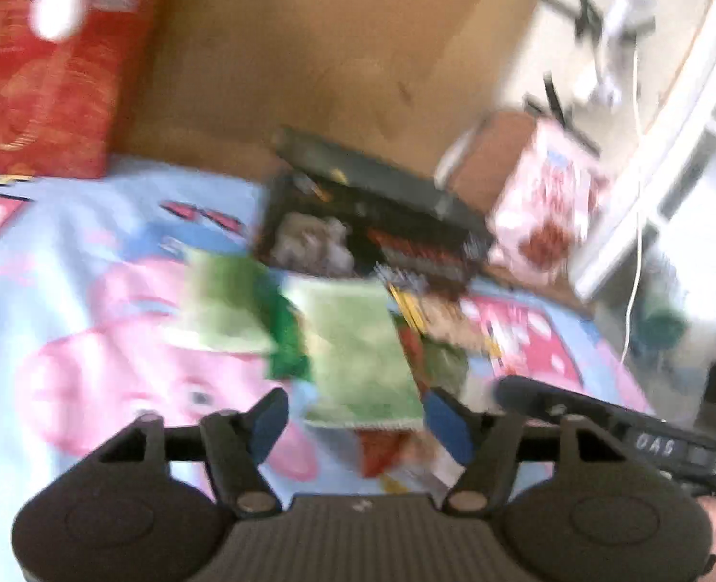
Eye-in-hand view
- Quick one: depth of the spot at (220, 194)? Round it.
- The camera is separated from the spot at (220, 194) by 0.32 metres.
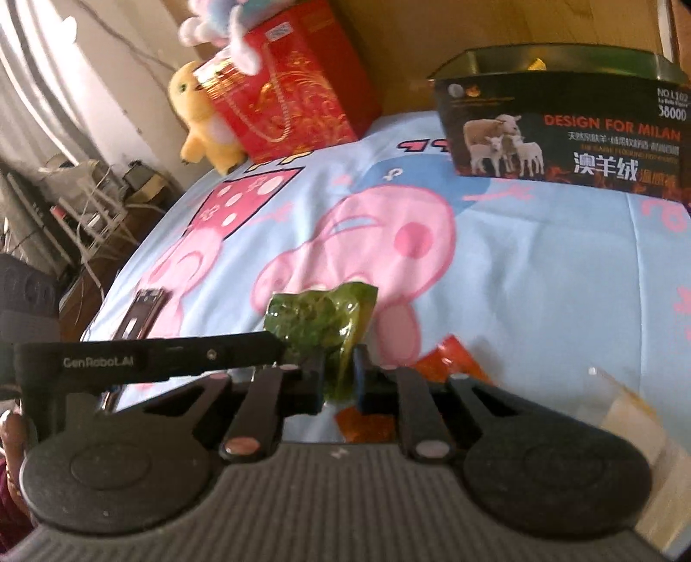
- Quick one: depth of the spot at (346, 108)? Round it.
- The camera is separated from the spot at (346, 108) by 0.36 metres.
